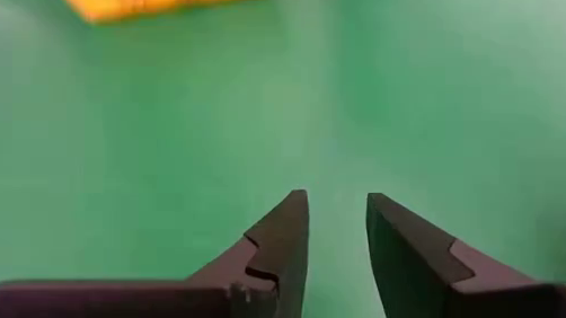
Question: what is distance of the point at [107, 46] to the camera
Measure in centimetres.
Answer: around 25.6 centimetres

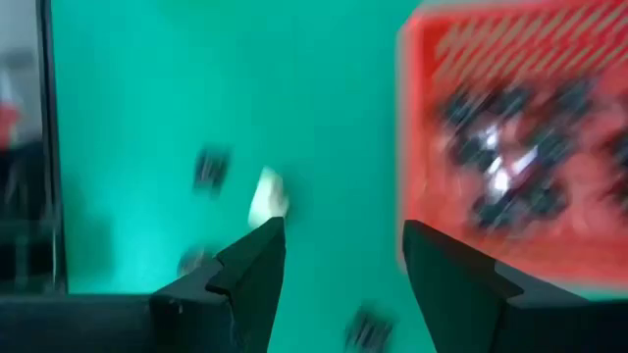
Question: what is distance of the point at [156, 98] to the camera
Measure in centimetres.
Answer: around 26.3 centimetres

